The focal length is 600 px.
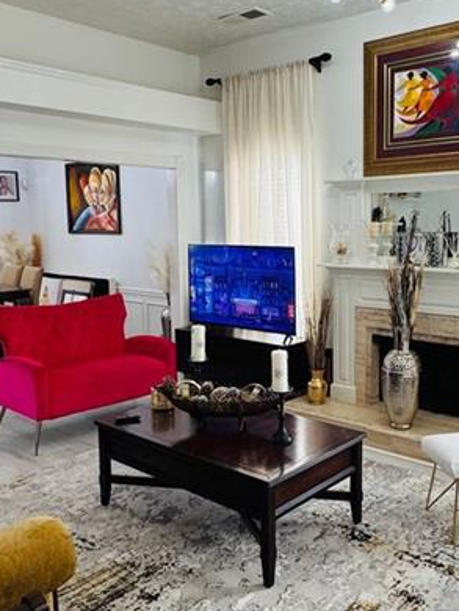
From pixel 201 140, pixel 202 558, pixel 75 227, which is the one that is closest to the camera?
pixel 202 558

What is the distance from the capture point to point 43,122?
475 cm

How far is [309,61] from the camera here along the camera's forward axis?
15.1 feet

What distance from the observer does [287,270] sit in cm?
459

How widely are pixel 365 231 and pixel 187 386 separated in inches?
82.7

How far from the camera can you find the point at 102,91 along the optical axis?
14.9ft

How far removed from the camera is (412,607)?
227 centimetres

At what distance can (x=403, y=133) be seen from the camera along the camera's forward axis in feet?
13.7

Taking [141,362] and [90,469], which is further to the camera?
[141,362]

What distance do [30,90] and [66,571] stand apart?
3.48 metres

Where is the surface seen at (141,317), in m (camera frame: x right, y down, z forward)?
(-0.96, 0.12, 6.84)

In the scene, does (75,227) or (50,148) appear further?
(75,227)

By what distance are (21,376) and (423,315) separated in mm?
2783

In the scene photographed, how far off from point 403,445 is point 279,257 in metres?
1.69

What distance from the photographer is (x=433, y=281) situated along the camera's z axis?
4.00m

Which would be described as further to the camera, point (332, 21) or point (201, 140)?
point (201, 140)

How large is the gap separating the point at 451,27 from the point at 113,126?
2757mm

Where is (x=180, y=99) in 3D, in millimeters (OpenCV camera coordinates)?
(-396, -1747, 5079)

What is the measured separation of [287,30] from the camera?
15.8 ft

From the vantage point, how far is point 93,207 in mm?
7266

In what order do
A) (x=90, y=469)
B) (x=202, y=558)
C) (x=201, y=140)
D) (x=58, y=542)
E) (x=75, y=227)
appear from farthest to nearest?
(x=75, y=227), (x=201, y=140), (x=90, y=469), (x=202, y=558), (x=58, y=542)

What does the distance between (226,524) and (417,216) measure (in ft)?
8.17

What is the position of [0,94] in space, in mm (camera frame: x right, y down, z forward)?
(-1474, -1380, 4038)
